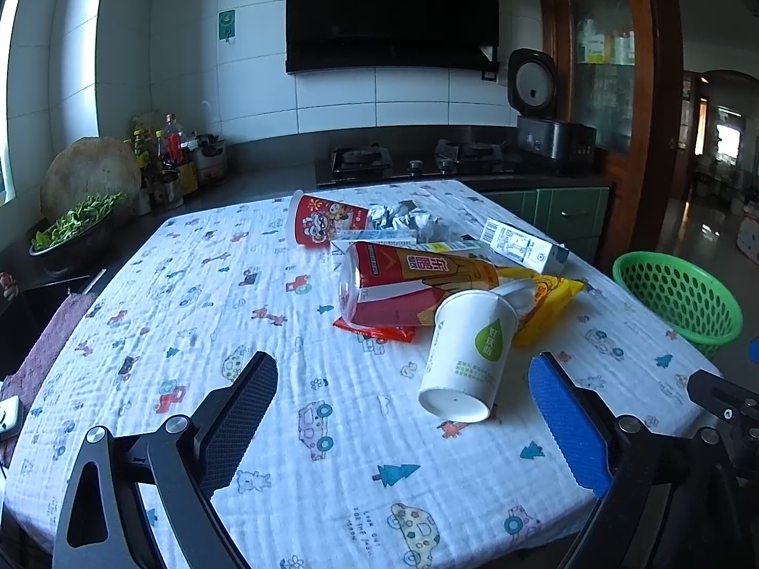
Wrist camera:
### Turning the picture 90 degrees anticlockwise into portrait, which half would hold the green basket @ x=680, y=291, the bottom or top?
top

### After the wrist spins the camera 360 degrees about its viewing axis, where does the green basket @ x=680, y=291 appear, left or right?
right

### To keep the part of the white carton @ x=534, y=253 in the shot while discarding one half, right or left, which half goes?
left

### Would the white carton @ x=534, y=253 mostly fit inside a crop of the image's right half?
yes

